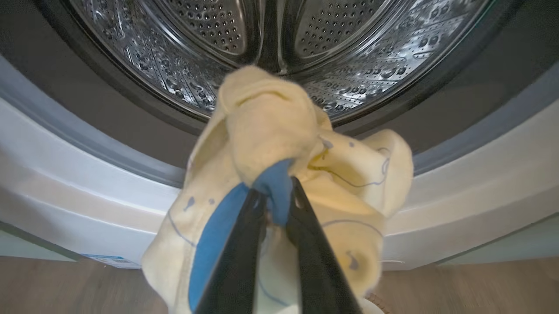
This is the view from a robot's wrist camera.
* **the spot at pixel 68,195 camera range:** 18.2 centimetres
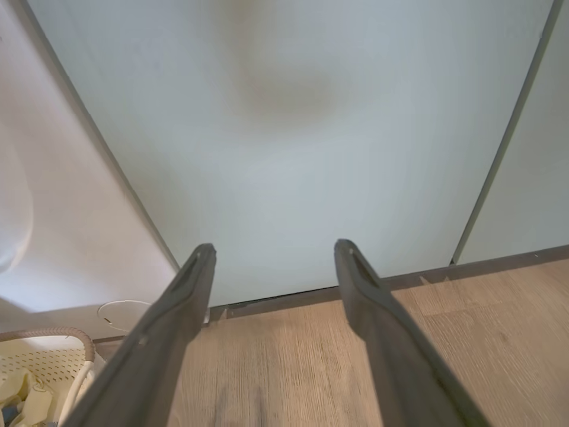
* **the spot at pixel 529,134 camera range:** 33.4 centimetres
